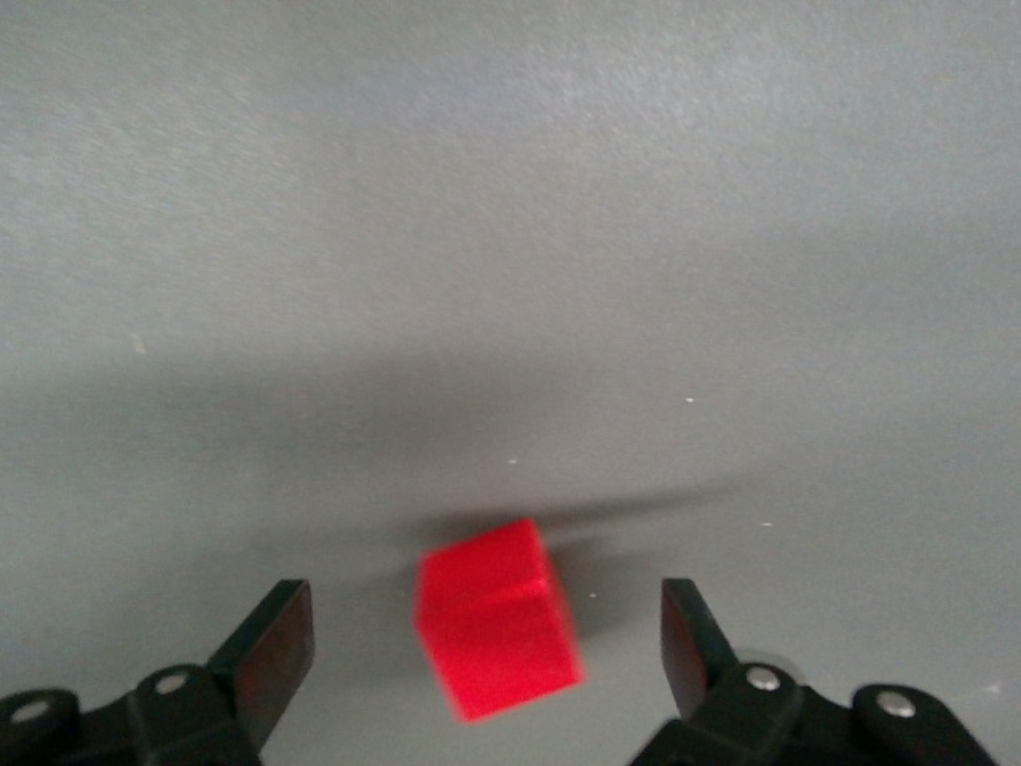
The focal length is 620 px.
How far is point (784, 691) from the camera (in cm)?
10.1
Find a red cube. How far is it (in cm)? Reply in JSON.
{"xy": [495, 629], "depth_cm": 14.7}
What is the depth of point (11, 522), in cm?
17.5
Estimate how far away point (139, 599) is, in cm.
18.3
